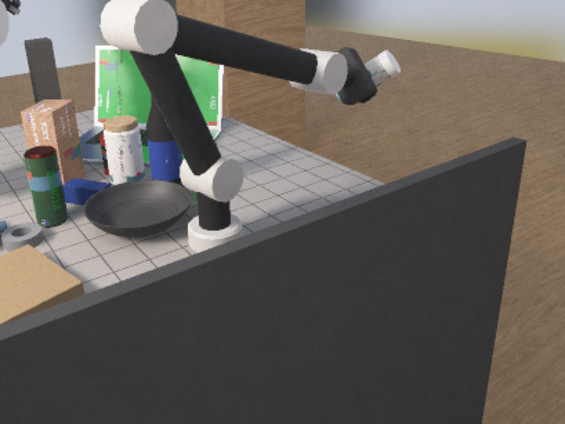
Q1. Which of these two is further from the camera: the point at (532,341), the bowl near (137,207)?
A1. the point at (532,341)

Q2. Would the point at (163,303) be farther from the viewpoint than the can near (46,185)? (yes/no)
A2. no

Q3. What's the z-distance of the jar near (123,149) from the camera?
A3. 100.9 cm

Q4. Does the point at (100,47) appear closer to the camera than the point at (6,290) in this picture? (yes/no)
A4. no

